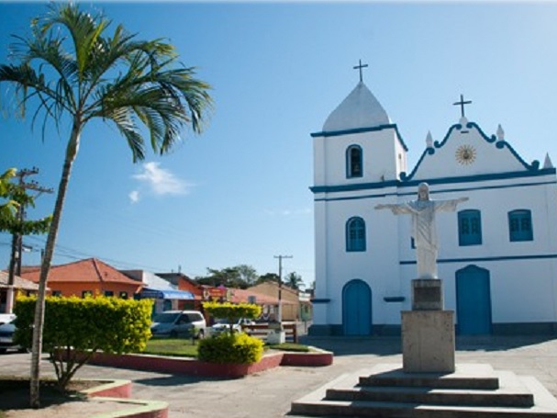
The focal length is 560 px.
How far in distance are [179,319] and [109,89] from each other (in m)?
15.8

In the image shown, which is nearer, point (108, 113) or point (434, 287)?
point (108, 113)

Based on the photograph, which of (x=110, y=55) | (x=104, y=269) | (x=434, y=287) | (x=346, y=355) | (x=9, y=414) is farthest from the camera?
(x=104, y=269)

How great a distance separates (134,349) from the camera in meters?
8.56

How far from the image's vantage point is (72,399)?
797 centimetres

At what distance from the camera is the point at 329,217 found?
27272 mm

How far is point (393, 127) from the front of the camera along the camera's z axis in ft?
87.5

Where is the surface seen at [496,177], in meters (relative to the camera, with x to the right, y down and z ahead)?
(9.82, -1.40, 25.22)

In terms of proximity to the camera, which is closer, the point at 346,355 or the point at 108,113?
the point at 108,113

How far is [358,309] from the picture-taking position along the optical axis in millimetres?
25946

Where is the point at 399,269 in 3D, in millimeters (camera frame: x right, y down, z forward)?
(5521, 2760, 25614)

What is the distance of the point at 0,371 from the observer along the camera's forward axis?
42.7ft

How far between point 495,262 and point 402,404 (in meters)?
18.0

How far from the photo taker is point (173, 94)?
334 inches

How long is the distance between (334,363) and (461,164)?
14.2m

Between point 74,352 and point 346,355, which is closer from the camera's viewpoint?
point 74,352

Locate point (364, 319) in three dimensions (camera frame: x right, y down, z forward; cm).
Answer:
(396, 506, 2583)

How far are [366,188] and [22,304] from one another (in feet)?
65.3

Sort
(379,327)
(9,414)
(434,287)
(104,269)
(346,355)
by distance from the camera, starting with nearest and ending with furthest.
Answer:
(9,414)
(434,287)
(346,355)
(379,327)
(104,269)

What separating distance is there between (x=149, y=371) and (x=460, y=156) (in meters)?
18.3

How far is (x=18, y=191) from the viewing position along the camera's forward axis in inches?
474

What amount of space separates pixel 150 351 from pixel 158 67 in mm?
8470

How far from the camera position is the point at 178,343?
1771cm
